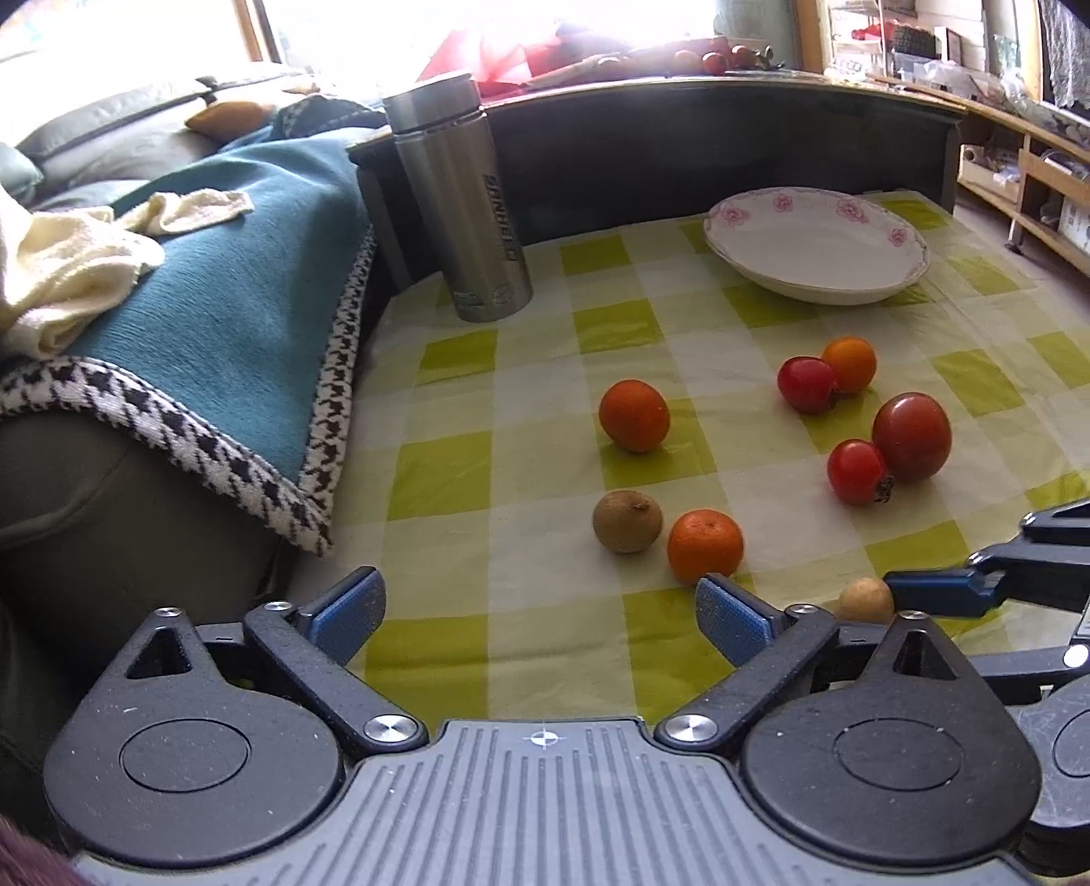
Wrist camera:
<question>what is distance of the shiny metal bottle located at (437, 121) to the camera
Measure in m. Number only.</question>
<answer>0.26</answer>
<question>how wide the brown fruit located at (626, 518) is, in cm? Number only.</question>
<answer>3</answer>
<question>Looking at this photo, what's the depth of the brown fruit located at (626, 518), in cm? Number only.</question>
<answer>20</answer>
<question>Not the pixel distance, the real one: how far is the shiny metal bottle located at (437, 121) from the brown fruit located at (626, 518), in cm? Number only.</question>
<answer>26</answer>
